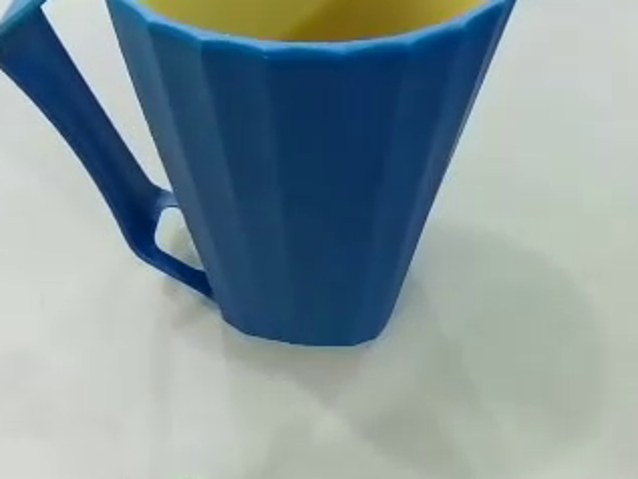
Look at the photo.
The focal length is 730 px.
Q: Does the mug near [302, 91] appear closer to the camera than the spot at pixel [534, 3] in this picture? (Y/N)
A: Y
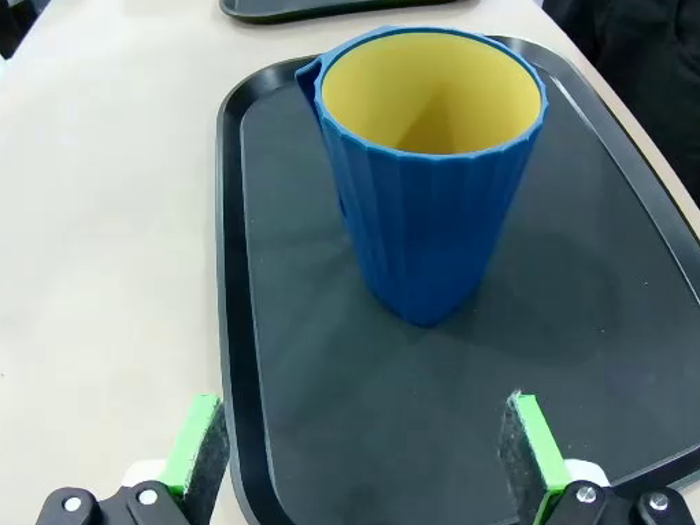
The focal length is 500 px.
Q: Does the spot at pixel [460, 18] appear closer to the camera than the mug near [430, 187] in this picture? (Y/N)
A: N
